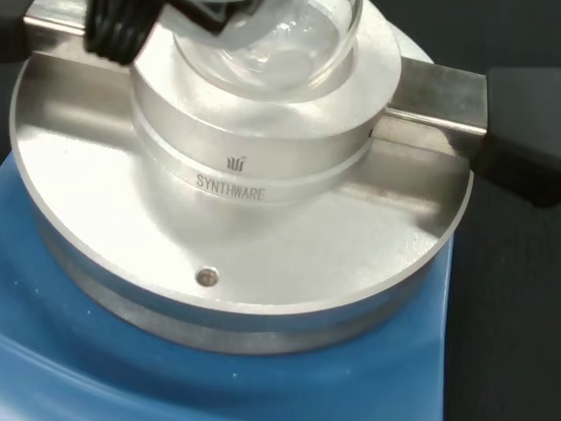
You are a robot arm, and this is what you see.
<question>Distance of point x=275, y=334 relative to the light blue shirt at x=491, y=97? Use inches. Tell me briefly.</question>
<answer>I can't answer that: there isn't a light blue shirt in the photo.</answer>
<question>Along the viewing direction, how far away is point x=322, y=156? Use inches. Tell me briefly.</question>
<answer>Around 6.6in.</answer>
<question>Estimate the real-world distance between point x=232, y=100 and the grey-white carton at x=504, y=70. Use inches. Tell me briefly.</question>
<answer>I don't see any grey-white carton in this image.</answer>
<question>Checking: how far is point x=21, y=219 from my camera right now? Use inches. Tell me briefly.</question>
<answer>Estimated at 7.7in.</answer>
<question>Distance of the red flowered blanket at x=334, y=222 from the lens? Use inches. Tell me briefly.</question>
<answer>I'd need a view that shows the red flowered blanket, and this one doesn't.</answer>
